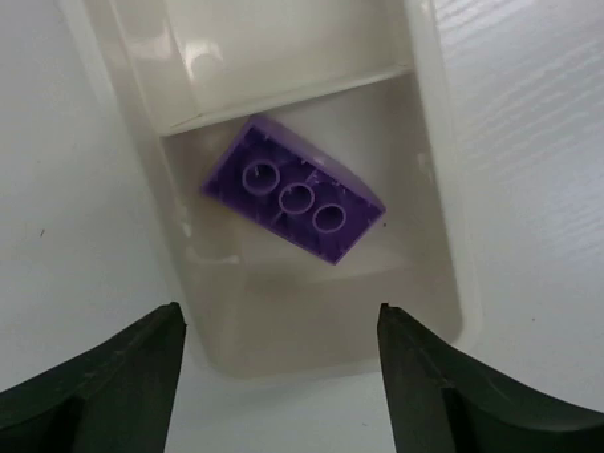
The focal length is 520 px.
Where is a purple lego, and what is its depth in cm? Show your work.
Pixel: (272, 176)
Opposite edges: (228, 149), (360, 236)
Span in pixels = sqrt((360 - 228)^2 + (236 - 149)^2) = 158 px
Physical span ≈ 5.7 cm
Distance = focal length * physical span / span in pixels = 520 * 5.7 / 158 = 18.8 cm
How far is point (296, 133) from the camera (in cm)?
20.5
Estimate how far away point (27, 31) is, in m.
0.207
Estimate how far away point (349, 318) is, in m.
0.197
